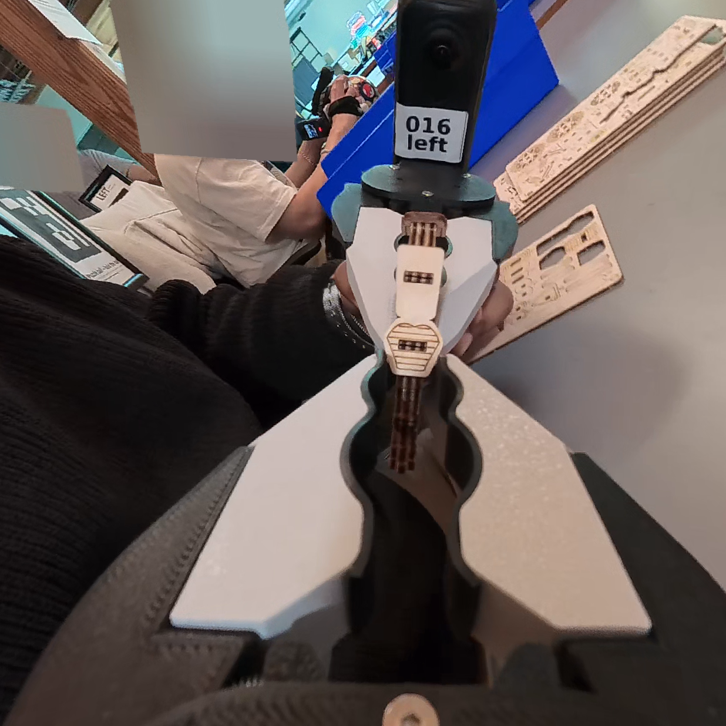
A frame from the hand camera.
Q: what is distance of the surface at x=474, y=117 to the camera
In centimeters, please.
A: It's roughly 25.4cm from the lens.
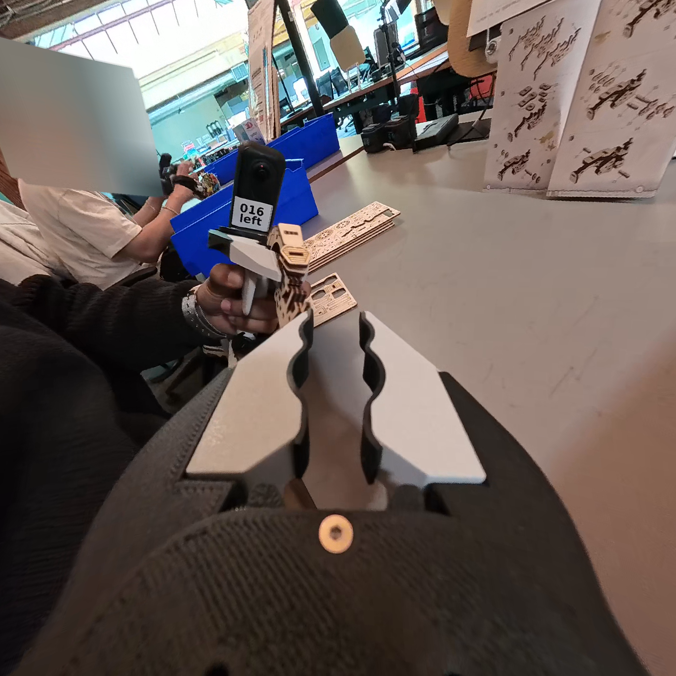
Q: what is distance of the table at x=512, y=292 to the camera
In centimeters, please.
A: It's roughly 24.8cm from the lens.
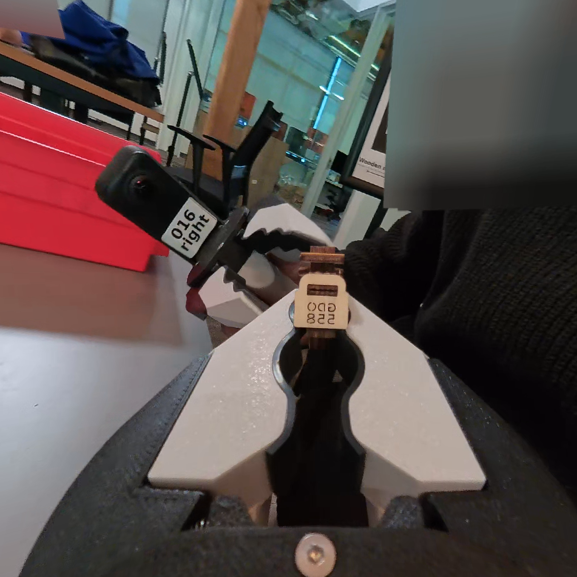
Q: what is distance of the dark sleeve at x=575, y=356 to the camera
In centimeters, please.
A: It's roughly 16.1cm from the lens.
